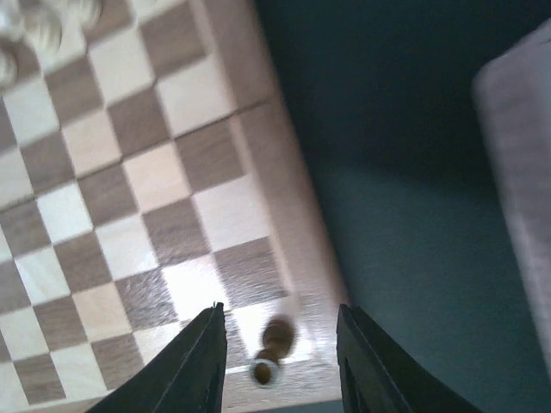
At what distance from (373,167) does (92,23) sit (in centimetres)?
15.6

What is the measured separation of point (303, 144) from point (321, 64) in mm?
40

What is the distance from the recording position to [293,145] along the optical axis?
15.8 cm

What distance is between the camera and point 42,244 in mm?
189

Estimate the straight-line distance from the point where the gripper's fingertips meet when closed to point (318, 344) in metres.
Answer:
0.073

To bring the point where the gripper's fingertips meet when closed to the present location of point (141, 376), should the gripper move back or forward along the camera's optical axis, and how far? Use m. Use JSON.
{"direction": "back", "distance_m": 0.038}

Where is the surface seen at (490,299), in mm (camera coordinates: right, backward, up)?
(106, -161, -45)

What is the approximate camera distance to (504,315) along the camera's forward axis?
161mm

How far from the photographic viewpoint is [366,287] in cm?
17.4

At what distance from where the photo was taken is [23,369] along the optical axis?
0.673 ft

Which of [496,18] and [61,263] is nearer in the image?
[496,18]

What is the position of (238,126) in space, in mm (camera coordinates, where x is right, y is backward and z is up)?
(-15, -154, 37)

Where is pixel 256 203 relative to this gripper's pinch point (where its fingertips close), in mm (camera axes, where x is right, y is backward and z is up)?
(-10, -61, 35)

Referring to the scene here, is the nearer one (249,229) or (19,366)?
(249,229)

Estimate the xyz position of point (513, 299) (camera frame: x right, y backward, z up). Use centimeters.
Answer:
(11.5, -15.9, -4.4)

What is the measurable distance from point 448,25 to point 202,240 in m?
0.151

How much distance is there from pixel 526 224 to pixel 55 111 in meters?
0.239

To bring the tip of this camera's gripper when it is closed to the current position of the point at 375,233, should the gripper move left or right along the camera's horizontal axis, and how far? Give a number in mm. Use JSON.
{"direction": "right", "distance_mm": 50}

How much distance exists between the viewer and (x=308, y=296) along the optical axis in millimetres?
156

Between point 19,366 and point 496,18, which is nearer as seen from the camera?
point 496,18

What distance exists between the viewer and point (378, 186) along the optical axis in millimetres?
167

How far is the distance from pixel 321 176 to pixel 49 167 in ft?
0.482

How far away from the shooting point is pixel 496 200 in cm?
15.5

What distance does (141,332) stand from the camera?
0.595 feet

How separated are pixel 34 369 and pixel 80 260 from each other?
0.270ft
